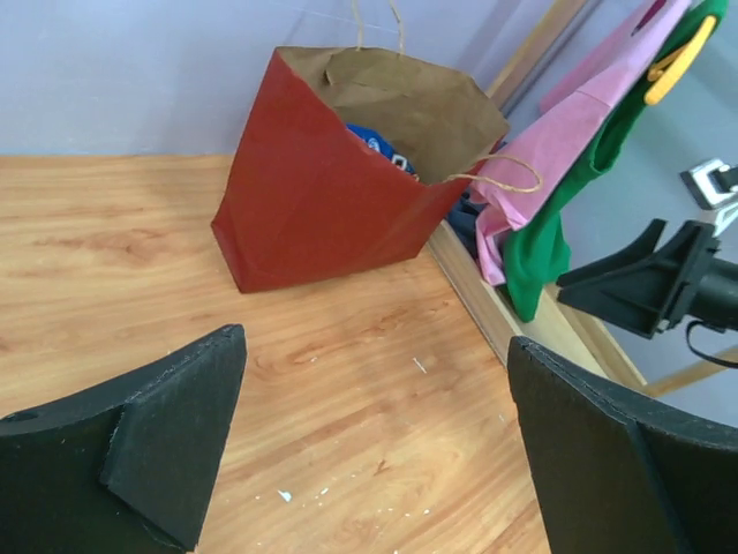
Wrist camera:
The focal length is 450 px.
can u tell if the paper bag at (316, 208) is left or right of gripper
left
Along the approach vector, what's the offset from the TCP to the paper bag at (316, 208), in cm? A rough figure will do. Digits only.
27
